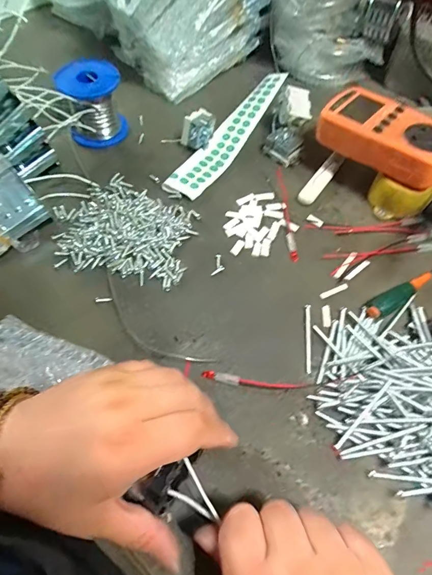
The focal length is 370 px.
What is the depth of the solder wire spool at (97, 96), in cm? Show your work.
Endpoints: (80, 59), (109, 147)
Real size ≈ 9.9 cm
Apparent size = √((109 - 80)² + (147 - 59)²) = 93 px
Depth = focal length · real size / apparent size = 370 · 9.9 / 93 = 39.4 cm
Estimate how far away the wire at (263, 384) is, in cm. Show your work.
Endpoints: (201, 374), (308, 387)
Real size ≈ 8.4 cm
Apparent size = √((308 - 201)² + (387 - 374)²) = 108 px
Depth = focal length · real size / apparent size = 370 · 8.4 / 108 = 28.8 cm
